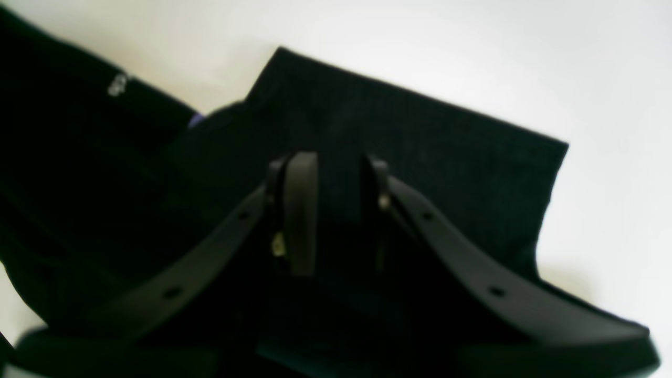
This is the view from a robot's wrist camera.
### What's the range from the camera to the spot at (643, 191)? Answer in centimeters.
Roughly 20.5 centimeters.

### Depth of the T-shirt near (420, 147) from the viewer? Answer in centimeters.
It's about 22.4 centimeters away.

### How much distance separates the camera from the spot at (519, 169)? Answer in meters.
0.215 meters from the camera.

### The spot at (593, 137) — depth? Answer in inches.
Looks like 8.4 inches.

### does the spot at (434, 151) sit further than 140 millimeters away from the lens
yes

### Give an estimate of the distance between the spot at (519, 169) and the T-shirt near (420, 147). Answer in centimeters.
Close to 7.5 centimeters.

